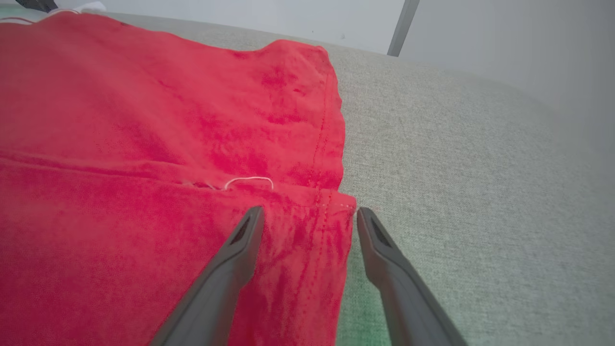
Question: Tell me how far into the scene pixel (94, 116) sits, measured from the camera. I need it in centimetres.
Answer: 13.8 centimetres

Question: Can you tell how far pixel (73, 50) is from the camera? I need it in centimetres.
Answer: 17.2 centimetres

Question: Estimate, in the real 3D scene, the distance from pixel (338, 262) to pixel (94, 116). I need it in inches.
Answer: 6.4 inches

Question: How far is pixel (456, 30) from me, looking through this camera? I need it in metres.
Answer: 0.490 metres

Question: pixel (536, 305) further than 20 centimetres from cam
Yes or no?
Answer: No

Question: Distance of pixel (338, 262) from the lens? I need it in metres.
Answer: 0.104 metres

